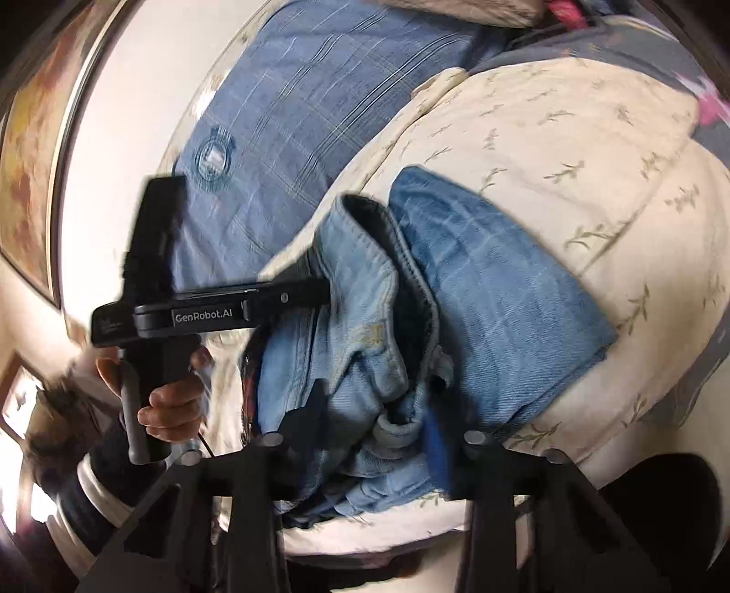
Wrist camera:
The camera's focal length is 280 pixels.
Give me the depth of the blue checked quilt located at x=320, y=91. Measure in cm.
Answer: 41.5
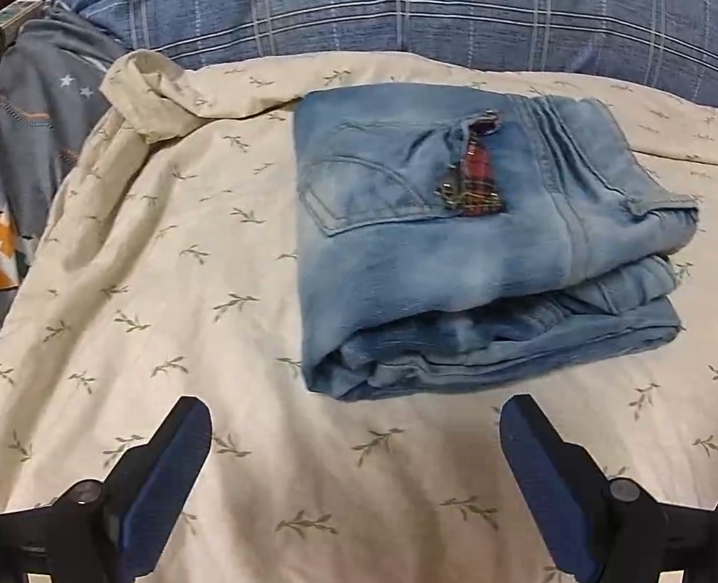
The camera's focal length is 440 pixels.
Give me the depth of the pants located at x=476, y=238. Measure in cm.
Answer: 17.0
